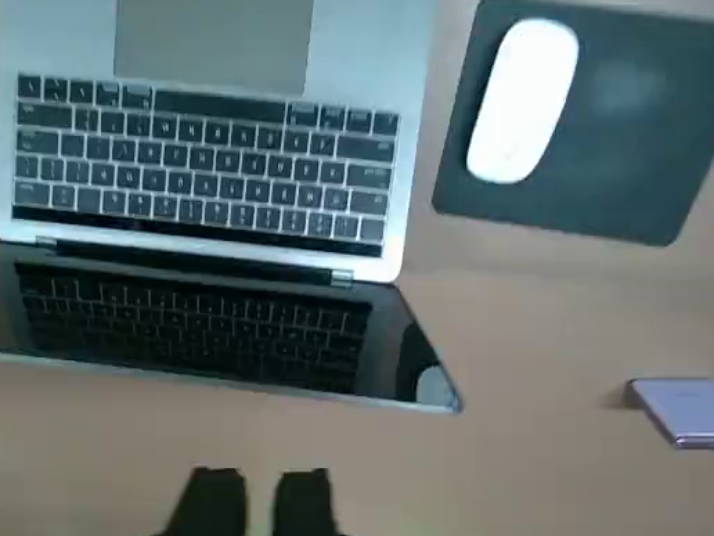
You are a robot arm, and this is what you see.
Suppose the picture is drawn on a screen starting at its bottom row. Which shows up first, the purple phone or the laptop?
Answer:
The purple phone
To put a marker next to the laptop on the side farthest from the purple phone, should it go on the left or right of the laptop in the photo?
Answer:
Left
A person stands opposite the camera, facing it. Is 'reach left from the white mouse' the right advice for getting the purple phone?
Answer:
Yes
For an arm entering from the right edge of the camera's view, which of the laptop or the white mouse is first in line?
Answer:
The white mouse
